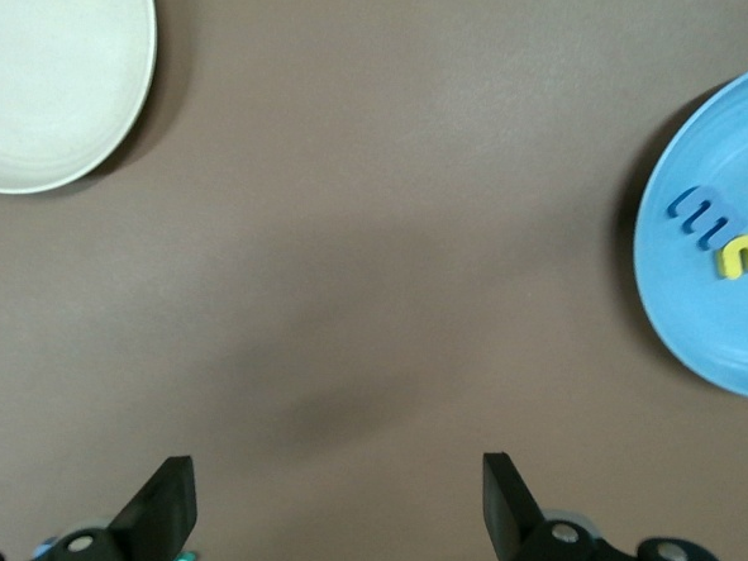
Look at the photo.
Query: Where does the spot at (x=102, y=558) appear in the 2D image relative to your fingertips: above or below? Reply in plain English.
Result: In the 2D image, the spot at (x=102, y=558) is below the fingertips.
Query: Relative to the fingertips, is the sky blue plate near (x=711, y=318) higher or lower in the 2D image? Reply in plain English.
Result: The sky blue plate near (x=711, y=318) is higher in the 2D image.
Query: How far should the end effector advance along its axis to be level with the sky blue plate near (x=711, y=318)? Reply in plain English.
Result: Approximately 133 mm.
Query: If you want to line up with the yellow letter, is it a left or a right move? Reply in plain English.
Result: Right for the yellow letter.
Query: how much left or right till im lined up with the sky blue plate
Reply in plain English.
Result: From here, 219 mm to the right.
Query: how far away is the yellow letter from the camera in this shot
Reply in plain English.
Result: 284 mm, roughly.
